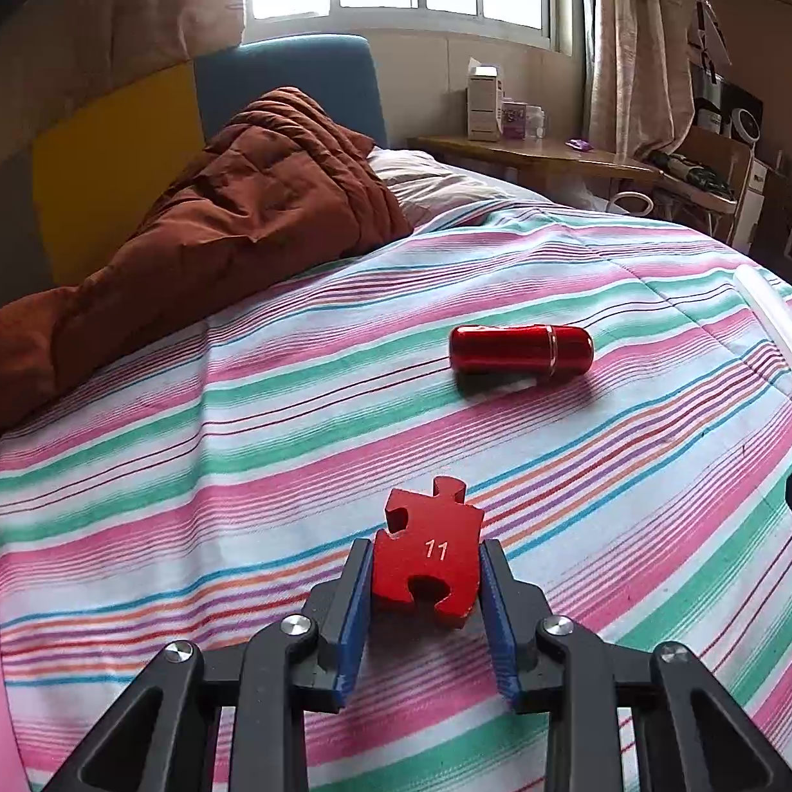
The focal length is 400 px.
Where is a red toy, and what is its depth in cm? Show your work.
Location: (428, 553)
Endpoints: (373, 547), (478, 553)
Apparent size = sqrt((478 - 373)^2 + (553 - 547)^2) = 105 px
Physical size: about 3.1 cm
Depth = focal length * physical size / apparent size = 400 * 3.1 / 105 = 11.8 cm
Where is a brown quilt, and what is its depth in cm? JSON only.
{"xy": [282, 193], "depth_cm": 26.8}
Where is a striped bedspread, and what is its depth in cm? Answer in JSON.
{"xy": [210, 478], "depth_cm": 15.2}
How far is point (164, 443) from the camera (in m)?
0.168
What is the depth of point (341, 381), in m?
0.193
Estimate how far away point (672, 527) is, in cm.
13.5
